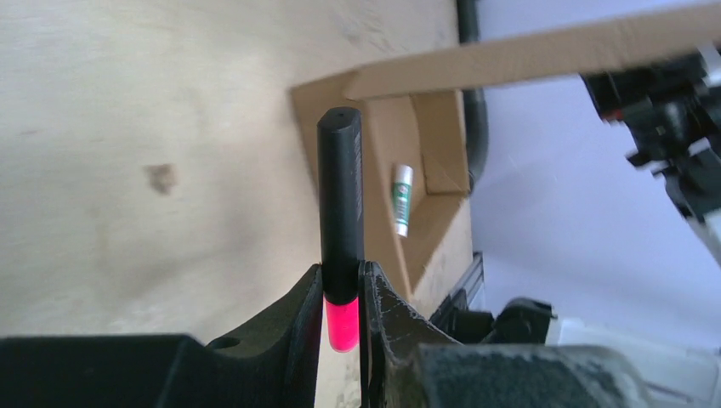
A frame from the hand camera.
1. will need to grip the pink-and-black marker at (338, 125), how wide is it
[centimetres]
The pink-and-black marker at (338, 125): about 1.5 cm.
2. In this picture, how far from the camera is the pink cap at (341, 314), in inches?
About 5.5 in from the camera.
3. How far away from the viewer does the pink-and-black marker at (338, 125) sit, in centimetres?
Looks like 11.5 cm.
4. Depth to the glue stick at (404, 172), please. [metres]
It's about 0.422 m away.
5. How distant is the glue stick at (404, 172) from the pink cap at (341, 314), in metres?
About 0.299 m.
